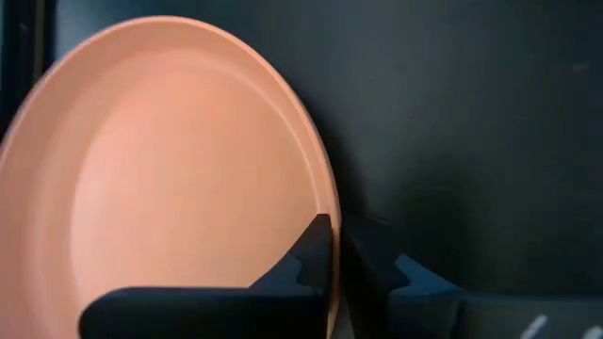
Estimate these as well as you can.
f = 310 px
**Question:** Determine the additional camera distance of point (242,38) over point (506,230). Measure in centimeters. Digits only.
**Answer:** 4.4

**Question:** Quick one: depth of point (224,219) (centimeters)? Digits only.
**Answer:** 13.5

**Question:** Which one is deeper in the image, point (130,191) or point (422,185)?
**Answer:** point (130,191)

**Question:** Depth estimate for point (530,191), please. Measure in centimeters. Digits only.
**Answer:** 11.0

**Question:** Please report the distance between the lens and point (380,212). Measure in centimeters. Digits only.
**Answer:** 12.4

